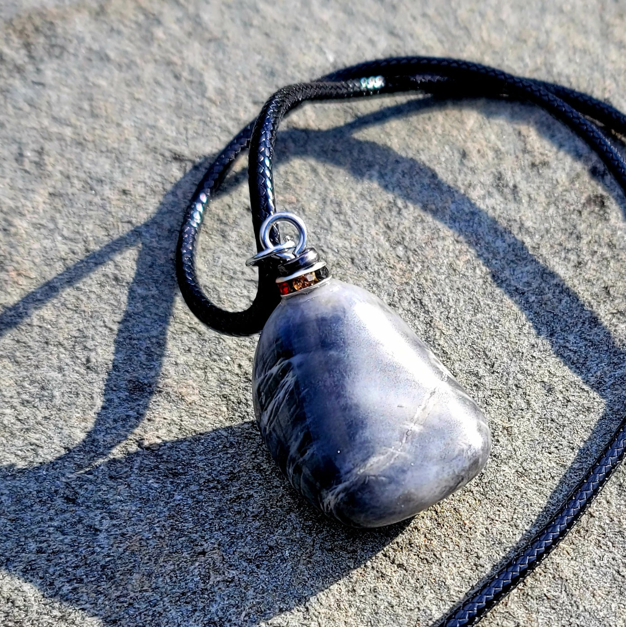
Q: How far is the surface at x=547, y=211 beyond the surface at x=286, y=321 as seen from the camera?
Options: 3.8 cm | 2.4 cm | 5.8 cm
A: 3.8 cm
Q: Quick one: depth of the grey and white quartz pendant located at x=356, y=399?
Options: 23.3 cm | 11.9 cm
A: 11.9 cm
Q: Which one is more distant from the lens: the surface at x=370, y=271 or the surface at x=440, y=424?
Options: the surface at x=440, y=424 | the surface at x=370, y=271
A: the surface at x=370, y=271
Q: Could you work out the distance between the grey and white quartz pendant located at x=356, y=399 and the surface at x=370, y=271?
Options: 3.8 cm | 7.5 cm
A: 3.8 cm
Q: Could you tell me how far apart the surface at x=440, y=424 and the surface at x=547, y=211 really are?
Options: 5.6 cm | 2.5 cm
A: 5.6 cm
